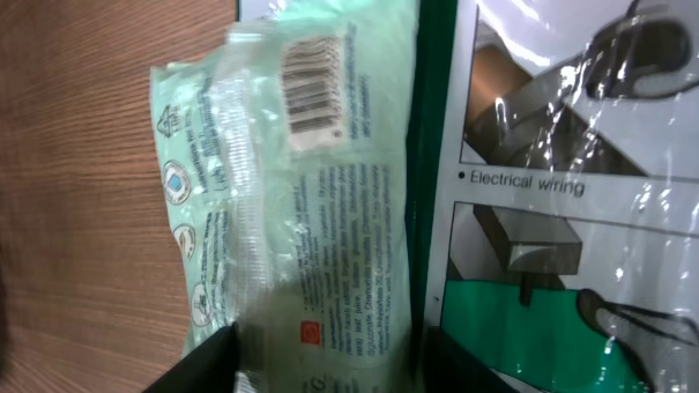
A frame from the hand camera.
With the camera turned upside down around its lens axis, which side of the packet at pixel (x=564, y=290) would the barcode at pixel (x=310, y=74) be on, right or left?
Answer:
right
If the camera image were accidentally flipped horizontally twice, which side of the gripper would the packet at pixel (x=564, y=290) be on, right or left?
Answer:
right
